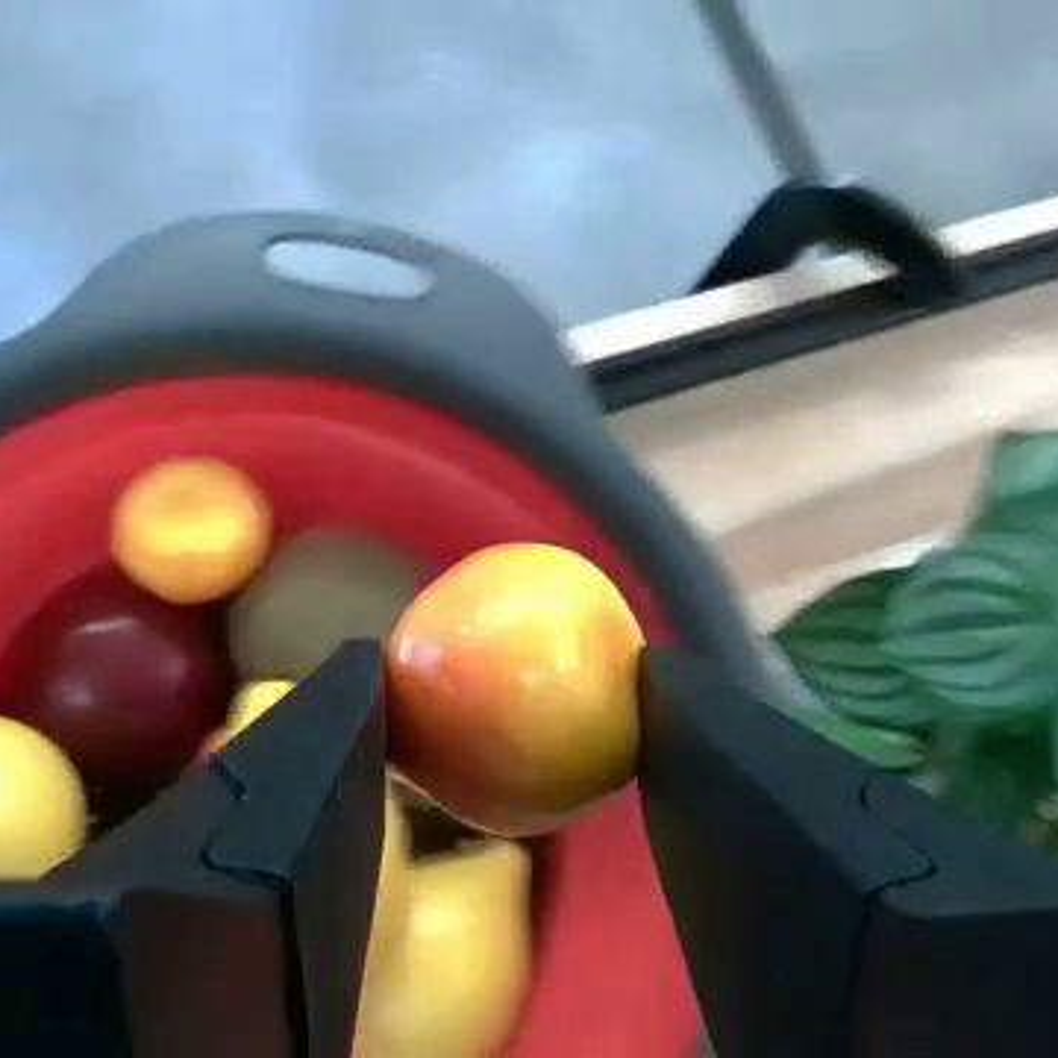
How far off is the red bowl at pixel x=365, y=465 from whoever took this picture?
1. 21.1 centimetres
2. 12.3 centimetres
1
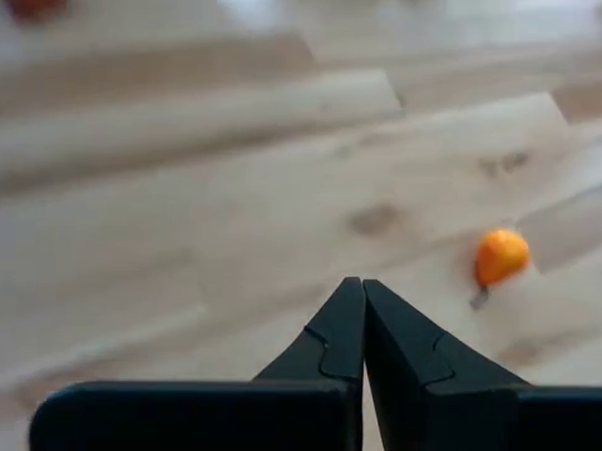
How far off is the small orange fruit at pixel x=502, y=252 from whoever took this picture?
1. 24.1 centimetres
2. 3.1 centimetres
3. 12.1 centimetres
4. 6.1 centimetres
1
